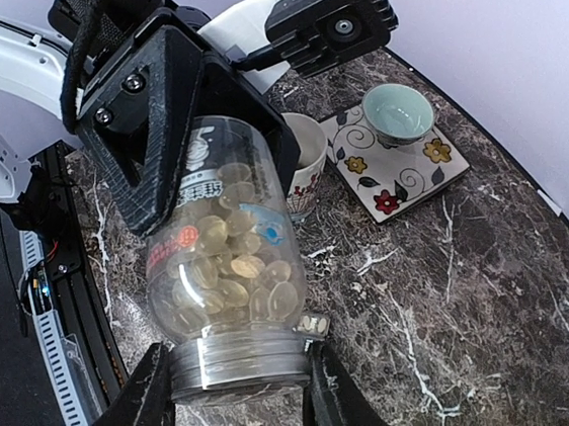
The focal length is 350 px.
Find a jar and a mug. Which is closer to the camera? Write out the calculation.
Jar: pixel (225, 268), depth ≈ 8.8 cm
Mug: pixel (309, 133), depth ≈ 42.6 cm
Comparison: 8.8 < 42.6
Closer: jar
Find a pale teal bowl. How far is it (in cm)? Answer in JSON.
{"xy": [399, 112], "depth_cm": 51.8}
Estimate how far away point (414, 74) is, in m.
0.622
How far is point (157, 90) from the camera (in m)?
0.118
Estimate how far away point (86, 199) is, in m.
0.579
